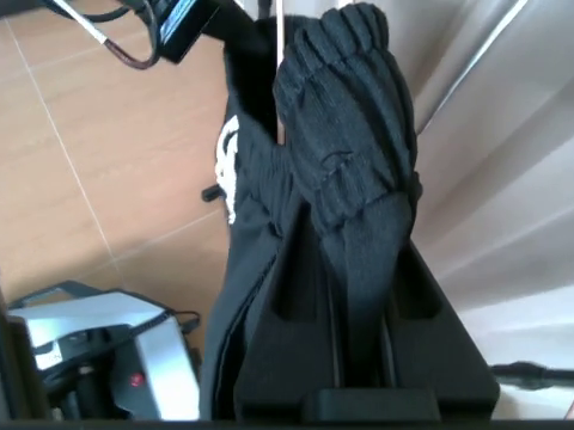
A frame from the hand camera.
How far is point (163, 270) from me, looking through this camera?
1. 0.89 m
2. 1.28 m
2. 1.28 m
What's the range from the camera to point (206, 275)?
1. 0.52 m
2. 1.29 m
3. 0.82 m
2. 1.29 m
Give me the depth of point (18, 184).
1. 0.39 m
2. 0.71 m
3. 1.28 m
3. 1.28 m
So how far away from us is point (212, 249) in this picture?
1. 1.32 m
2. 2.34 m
1. 1.32 m
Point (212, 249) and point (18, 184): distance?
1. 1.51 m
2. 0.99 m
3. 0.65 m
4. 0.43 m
3. 0.65 m
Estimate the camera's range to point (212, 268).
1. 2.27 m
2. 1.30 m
2. 1.30 m
